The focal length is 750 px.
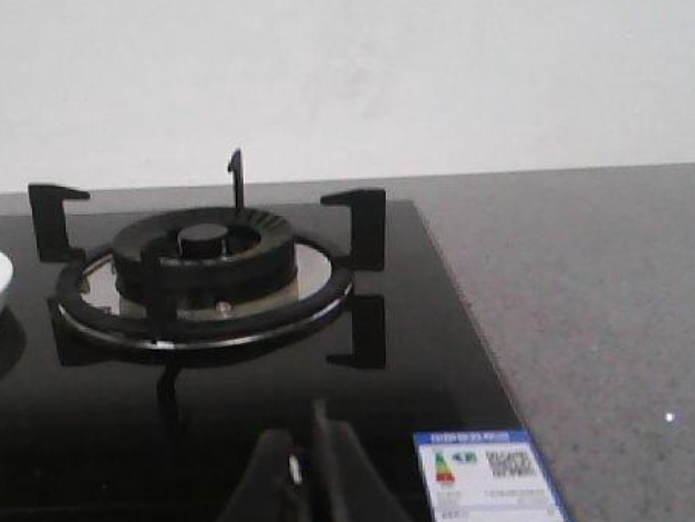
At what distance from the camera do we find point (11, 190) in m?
0.706

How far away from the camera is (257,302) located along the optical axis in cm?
41.8

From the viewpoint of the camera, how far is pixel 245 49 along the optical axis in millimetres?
683

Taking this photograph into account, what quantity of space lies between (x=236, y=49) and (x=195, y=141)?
0.093 meters

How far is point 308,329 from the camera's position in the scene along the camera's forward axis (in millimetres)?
403

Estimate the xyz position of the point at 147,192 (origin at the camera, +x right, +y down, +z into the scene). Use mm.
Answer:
(-187, -65, 698)

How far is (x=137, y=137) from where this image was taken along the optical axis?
0.702 metres

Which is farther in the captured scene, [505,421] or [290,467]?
[505,421]

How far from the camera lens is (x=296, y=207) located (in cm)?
61.9

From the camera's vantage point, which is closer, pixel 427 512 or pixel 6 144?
pixel 427 512

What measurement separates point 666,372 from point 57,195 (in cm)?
35.0

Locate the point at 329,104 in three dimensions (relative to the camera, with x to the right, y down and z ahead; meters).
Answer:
(-0.017, -0.145, 0.707)

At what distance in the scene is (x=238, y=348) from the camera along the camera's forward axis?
0.385 m

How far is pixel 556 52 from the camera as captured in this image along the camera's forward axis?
0.707 metres

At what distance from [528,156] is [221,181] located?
295mm

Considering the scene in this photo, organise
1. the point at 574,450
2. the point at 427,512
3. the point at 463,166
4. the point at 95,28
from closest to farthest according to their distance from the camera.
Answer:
1. the point at 427,512
2. the point at 574,450
3. the point at 95,28
4. the point at 463,166

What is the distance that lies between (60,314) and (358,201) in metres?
0.184

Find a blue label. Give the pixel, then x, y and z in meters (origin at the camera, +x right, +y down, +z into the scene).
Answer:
[492, 492], at (0.052, 0.083, 0.274)
